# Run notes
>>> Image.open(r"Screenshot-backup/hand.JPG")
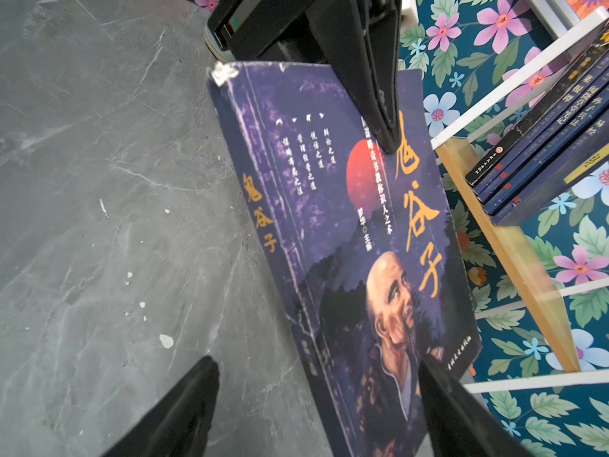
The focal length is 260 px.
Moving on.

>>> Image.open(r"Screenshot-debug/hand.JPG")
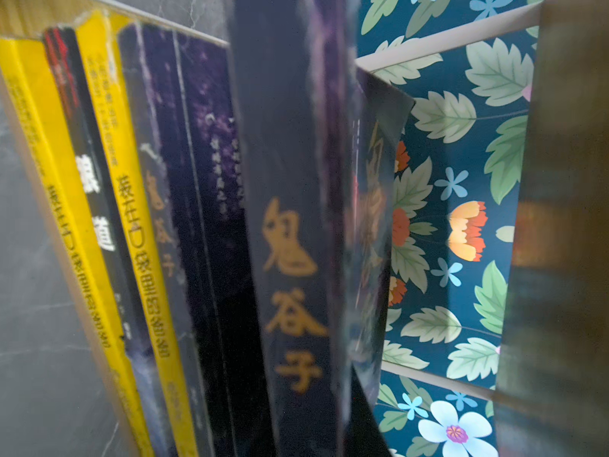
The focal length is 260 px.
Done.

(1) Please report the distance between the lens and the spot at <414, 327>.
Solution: ~327mm
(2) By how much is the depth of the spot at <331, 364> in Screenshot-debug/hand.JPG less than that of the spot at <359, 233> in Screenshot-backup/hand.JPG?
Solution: 75mm
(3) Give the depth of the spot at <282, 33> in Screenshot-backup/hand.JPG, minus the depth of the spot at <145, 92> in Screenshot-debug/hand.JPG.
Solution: 46mm
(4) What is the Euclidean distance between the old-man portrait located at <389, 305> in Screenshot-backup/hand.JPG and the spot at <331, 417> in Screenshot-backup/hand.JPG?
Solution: ~55mm
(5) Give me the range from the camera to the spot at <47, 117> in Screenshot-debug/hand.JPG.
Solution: ~82mm
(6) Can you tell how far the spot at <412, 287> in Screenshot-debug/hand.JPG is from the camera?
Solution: ~316mm
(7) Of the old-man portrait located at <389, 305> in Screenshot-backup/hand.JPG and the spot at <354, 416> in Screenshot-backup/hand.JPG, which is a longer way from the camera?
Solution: The old-man portrait located at <389, 305> in Screenshot-backup/hand.JPG
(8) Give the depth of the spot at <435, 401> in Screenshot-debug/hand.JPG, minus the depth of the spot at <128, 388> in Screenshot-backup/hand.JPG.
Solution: 132mm
